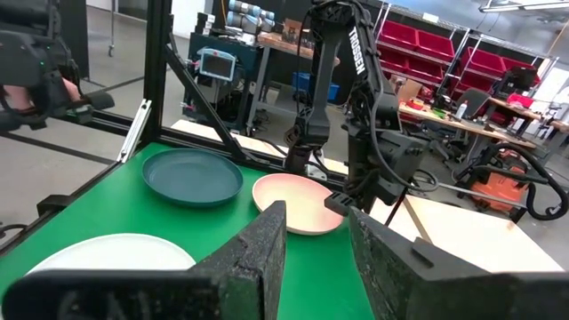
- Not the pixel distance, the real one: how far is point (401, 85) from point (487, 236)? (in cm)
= 280.4
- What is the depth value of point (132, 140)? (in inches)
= 23.8
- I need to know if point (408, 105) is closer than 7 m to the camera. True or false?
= true
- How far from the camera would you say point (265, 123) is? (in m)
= 3.236
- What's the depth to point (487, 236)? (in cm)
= 41.3
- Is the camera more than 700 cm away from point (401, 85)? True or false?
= false
